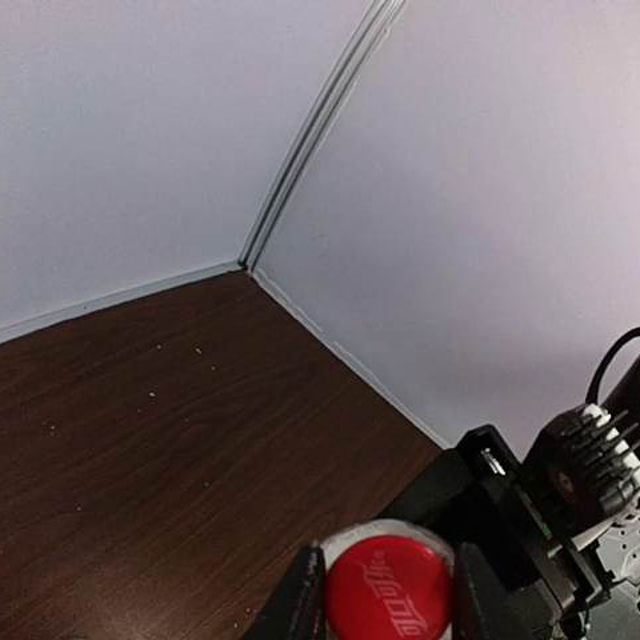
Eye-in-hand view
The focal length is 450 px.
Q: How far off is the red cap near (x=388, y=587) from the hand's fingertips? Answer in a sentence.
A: The straight-line distance between the gripper tips and the red cap near (x=388, y=587) is 7 millimetres.
